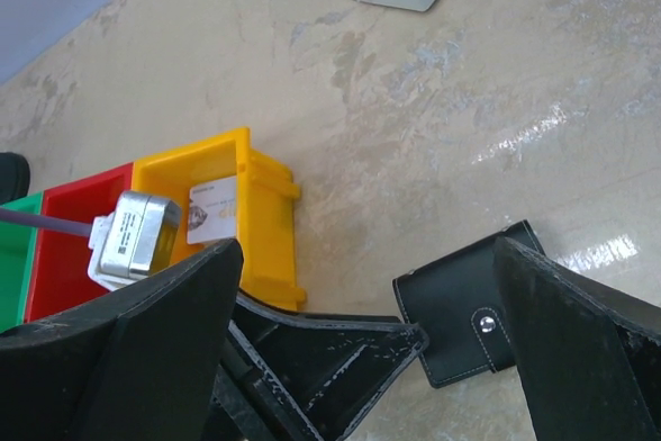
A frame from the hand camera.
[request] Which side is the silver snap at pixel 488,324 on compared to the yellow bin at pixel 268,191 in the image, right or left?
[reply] right
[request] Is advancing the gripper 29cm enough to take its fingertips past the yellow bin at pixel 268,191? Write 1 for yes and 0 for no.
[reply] 1
